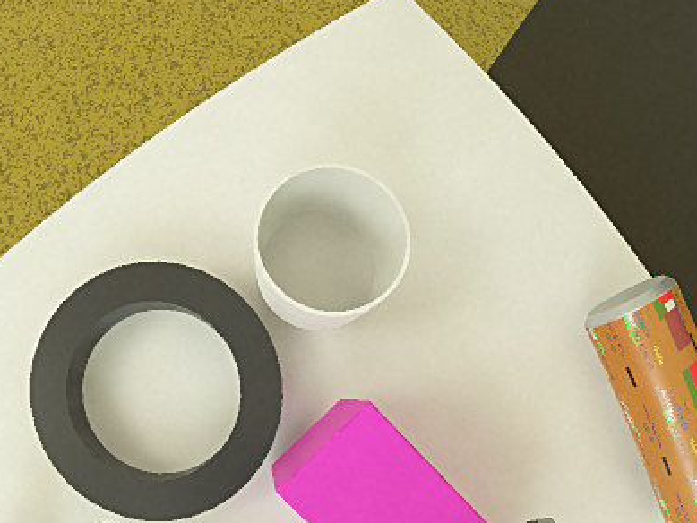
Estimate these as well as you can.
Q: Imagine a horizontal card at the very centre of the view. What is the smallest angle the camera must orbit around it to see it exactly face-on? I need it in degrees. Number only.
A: 16
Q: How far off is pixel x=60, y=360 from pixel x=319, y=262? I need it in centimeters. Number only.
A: 12.7
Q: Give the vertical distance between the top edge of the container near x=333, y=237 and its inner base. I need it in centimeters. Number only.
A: 5.6
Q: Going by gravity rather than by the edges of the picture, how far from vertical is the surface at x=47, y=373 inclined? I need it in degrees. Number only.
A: 90
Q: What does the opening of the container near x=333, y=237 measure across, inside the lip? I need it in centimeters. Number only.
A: 5.7
